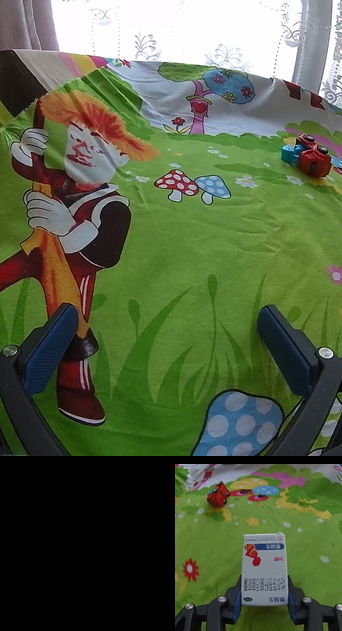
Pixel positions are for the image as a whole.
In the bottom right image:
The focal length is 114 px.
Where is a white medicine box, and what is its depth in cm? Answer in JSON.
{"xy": [264, 562], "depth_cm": 9.3}
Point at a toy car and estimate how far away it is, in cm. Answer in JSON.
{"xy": [218, 494], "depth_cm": 18.3}
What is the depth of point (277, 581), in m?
0.09
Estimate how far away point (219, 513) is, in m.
0.19
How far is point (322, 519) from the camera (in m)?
0.17
